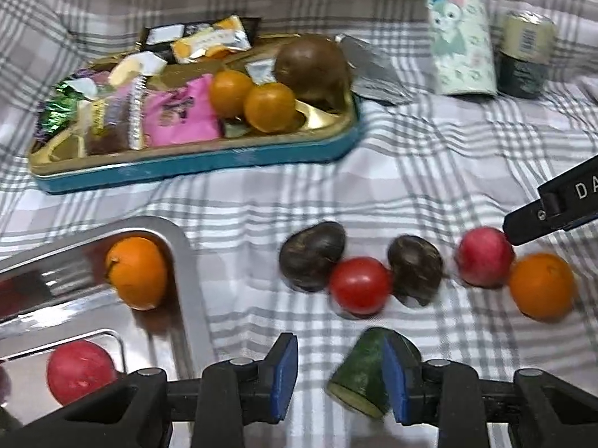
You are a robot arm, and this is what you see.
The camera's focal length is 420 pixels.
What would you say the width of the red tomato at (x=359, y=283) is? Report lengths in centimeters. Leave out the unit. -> 3.4
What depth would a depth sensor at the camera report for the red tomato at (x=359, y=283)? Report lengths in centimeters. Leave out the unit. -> 22.6
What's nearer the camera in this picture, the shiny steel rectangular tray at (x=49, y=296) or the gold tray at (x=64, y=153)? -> shiny steel rectangular tray
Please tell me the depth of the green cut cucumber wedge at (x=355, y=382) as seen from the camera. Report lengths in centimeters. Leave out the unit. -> 18.4
